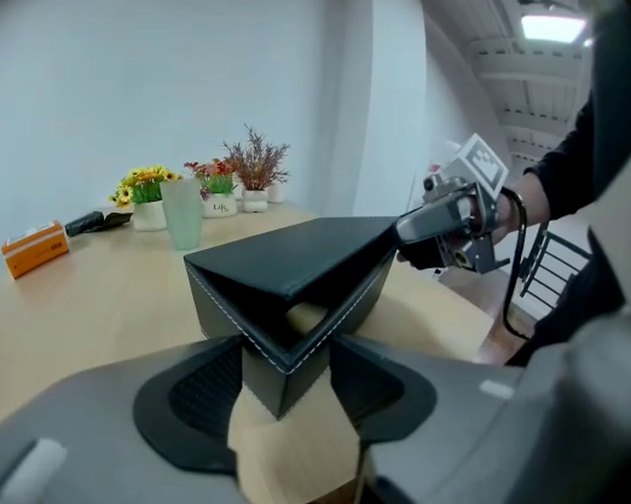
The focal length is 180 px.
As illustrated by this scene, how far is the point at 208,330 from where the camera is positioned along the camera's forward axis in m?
0.118

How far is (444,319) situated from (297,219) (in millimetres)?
496

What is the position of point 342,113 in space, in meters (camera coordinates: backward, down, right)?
(-0.922, -0.807, 0.180)

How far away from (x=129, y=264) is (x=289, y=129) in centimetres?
94.7

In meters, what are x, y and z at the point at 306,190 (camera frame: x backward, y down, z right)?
(-1.074, -0.374, -0.050)

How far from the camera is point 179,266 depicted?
0.261 metres

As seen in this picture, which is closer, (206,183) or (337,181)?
(206,183)

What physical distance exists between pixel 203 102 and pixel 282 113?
39.2 cm

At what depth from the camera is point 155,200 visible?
356 millimetres

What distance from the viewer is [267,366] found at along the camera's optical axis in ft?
0.310

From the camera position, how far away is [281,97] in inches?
29.80

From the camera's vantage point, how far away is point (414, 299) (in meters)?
0.300

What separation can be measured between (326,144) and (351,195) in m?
0.347

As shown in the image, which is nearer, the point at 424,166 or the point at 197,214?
the point at 197,214

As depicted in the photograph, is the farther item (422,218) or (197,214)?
(197,214)

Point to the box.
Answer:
[300,253]

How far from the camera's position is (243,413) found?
0.108 m

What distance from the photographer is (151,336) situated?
13.8 centimetres
